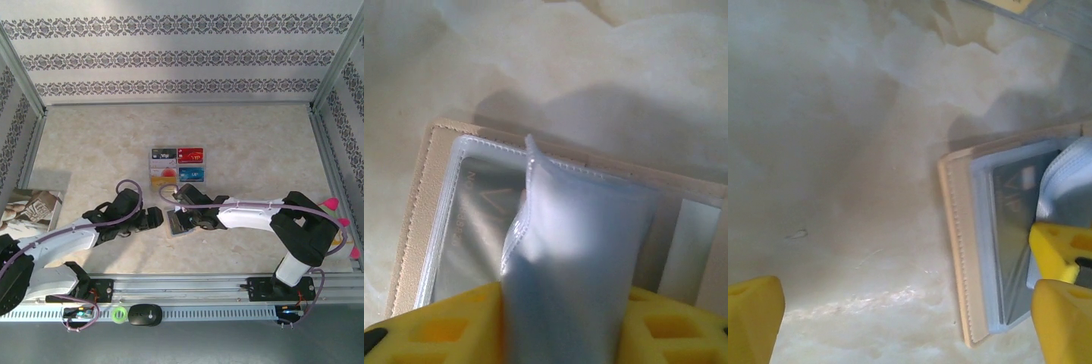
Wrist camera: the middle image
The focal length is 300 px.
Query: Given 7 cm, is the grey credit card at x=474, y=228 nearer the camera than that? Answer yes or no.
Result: No
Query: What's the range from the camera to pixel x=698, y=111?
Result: ~9.4 cm
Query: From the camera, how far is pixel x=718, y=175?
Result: ~9.2 cm
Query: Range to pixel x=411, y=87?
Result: ~12.0 cm
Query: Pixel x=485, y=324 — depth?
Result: ~6.9 cm
